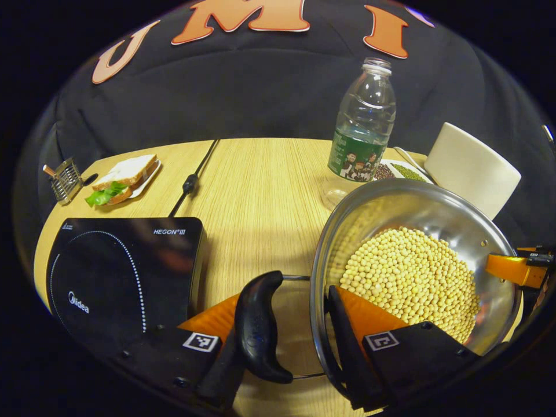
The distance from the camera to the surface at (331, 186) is 9 inches.
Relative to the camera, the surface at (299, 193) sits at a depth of 11 inches.
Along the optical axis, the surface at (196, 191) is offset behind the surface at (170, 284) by 6 inches.
